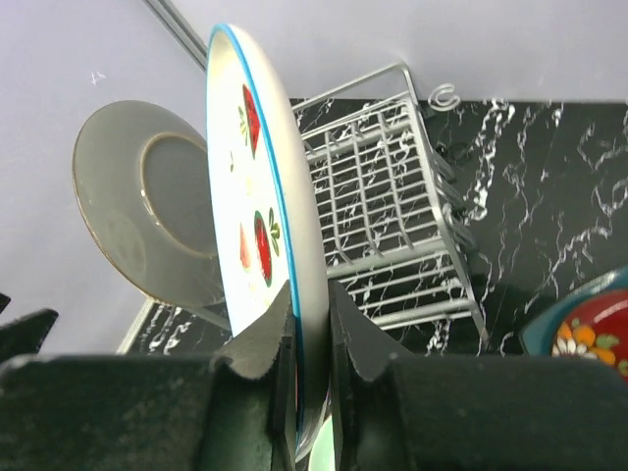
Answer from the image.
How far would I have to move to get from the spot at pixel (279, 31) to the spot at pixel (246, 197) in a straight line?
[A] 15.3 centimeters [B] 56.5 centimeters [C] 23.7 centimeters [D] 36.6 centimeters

[B]

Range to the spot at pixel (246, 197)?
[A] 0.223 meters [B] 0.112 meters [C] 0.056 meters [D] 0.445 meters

[A]

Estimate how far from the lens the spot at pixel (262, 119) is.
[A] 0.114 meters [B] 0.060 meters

[A]

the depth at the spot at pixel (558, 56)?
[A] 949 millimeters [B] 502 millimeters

[B]

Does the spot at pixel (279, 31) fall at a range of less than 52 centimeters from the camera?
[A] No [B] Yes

[A]

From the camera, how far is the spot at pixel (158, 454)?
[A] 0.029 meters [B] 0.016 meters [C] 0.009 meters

[A]

